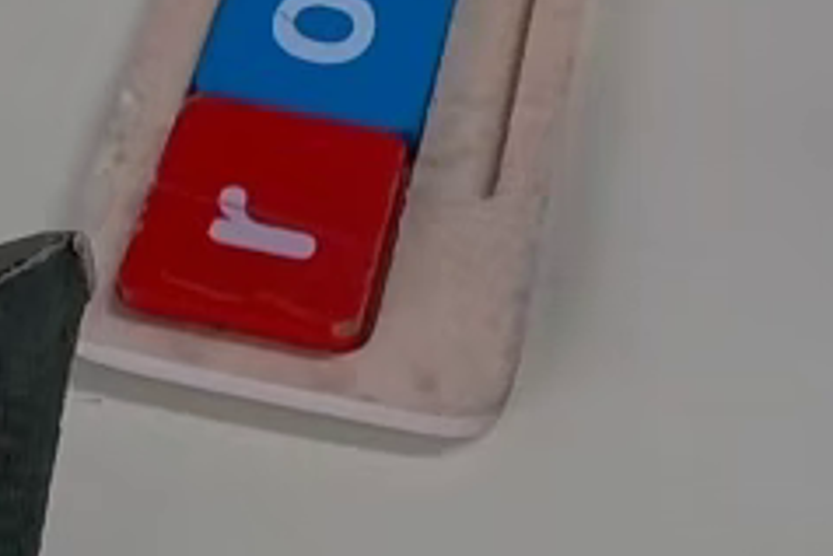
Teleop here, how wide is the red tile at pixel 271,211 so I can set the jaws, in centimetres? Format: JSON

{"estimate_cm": 3.1}

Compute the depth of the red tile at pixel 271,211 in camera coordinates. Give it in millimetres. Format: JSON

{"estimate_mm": 175}

